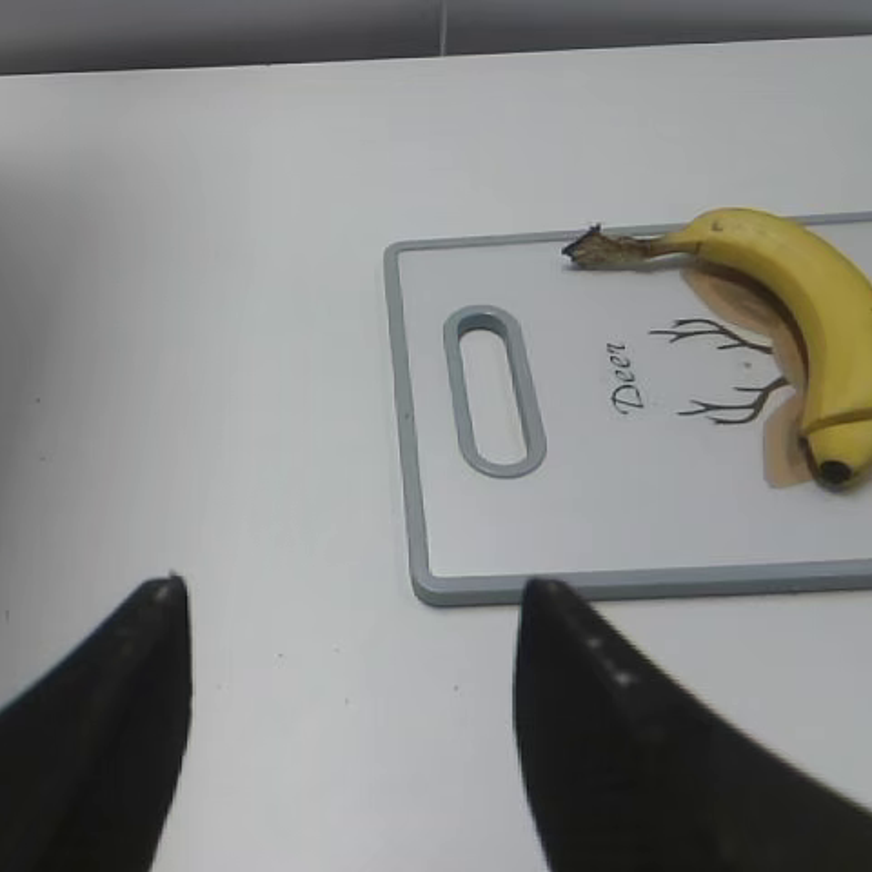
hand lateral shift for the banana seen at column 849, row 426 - 21.8 cm to the right
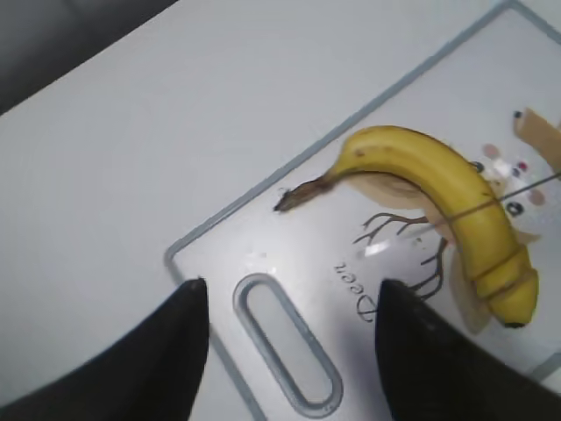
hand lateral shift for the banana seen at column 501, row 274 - 13.3 cm to the right
